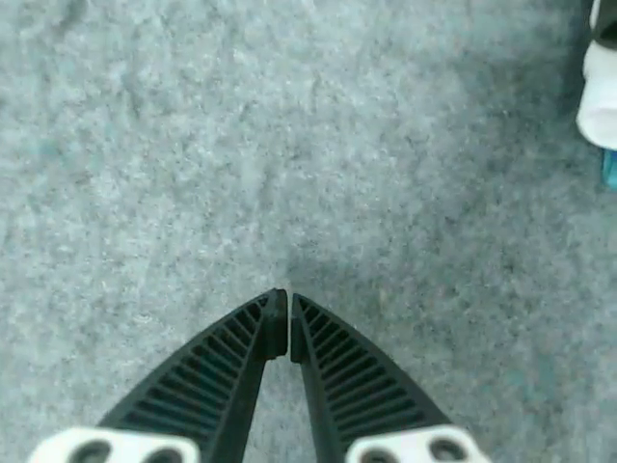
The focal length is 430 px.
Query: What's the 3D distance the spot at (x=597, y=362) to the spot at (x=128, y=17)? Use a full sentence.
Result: As the crow flies, the spot at (x=597, y=362) to the spot at (x=128, y=17) is 19.0 centimeters.
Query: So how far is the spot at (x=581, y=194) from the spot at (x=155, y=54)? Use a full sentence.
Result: Going straight from the spot at (x=581, y=194) to the spot at (x=155, y=54) covers 14.8 centimeters.
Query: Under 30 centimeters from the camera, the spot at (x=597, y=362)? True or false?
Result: true
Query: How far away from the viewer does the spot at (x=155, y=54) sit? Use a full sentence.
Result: Measured from the camera, the spot at (x=155, y=54) is 14.8 centimeters away.
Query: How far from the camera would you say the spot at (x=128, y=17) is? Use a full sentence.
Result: The depth at the spot at (x=128, y=17) is 15.0 centimeters.
